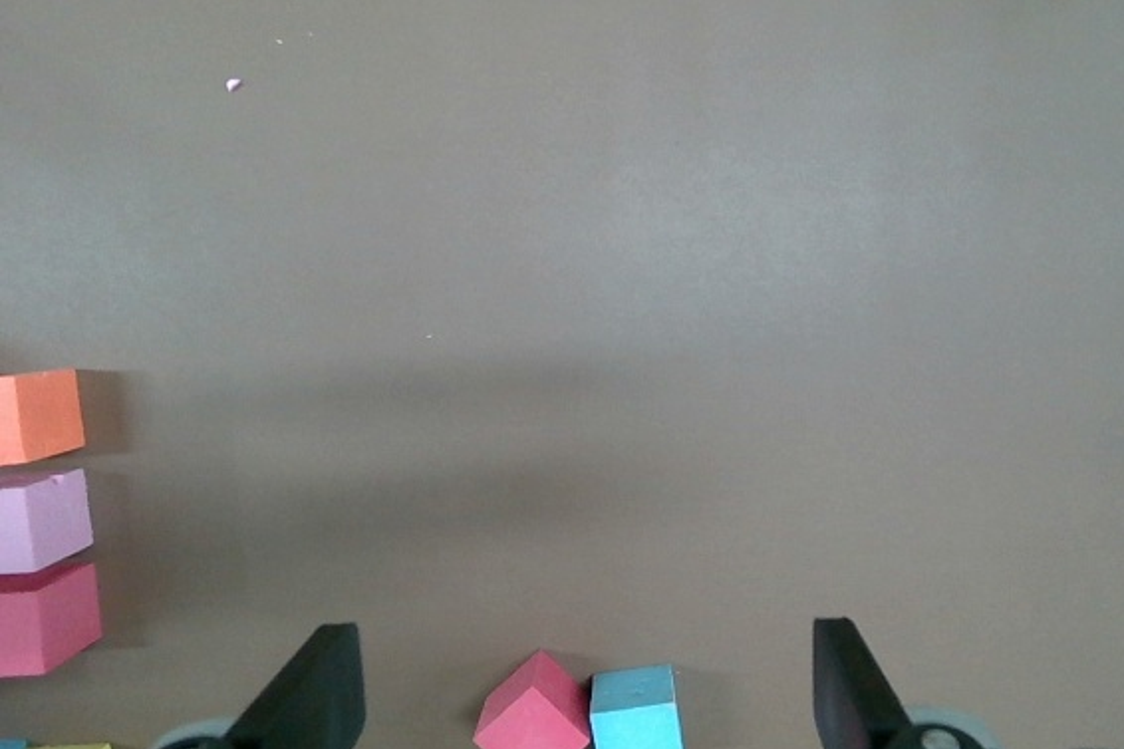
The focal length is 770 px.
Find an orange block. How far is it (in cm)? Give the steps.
Pixel: (42, 422)
Edges: (34, 374), (43, 457)
Size in pixels = √((43 − 34)² + (457 − 374)²) = 83 px
True size ≈ 5.8 cm
Distance from the camera = focal length × true size / size in pixels = 770 × 5.8 / 83 = 53.8 cm
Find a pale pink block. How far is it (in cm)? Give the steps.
Pixel: (46, 527)
Edges: (43, 473), (47, 566)
Size in pixels = √((47 − 43)² + (566 − 473)²) = 93 px
True size ≈ 6.5 cm
Distance from the camera = focal length × true size / size in pixels = 770 × 6.5 / 93 = 53.8 cm
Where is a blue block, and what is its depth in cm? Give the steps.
Pixel: (638, 736)
Edges: (592, 733), (678, 721)
Size in pixels = √((678 − 592)² + (733 − 721)²) = 87 px
True size ≈ 6.2 cm
Distance from the camera = focal length × true size / size in pixels = 770 × 6.2 / 87 = 54.9 cm
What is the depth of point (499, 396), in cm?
57.8
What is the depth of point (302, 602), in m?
0.588
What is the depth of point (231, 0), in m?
0.550
